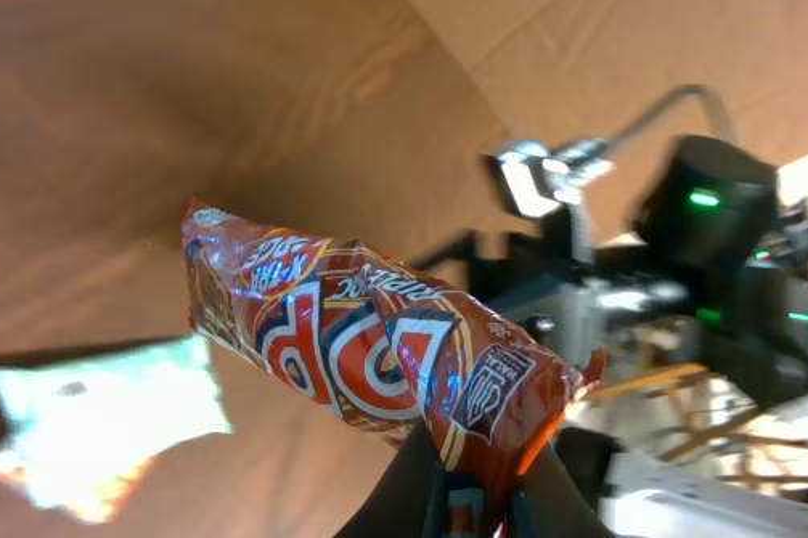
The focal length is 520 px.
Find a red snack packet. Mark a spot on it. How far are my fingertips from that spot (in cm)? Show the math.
Where the fingertips would meet: pixel (461, 434), depth ~ 9.5 cm
Red snack packet: pixel (363, 331), depth ~ 10.2 cm
Ahead = object depth - fingertip depth = 10.2 - 9.5 = 0.7 cm
Right of the fingertips ~ -1.9 cm
Down from the fingertips ~ -1.8 cm
Straight-line distance = sqrt(ahead**2 + right**2 + down**2) = sqrt(0.7**2 + (-1.9)**2 + (-1.8)**2) = 2.7 cm
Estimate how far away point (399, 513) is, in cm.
5.9
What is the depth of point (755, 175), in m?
0.28
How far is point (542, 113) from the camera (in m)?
0.88
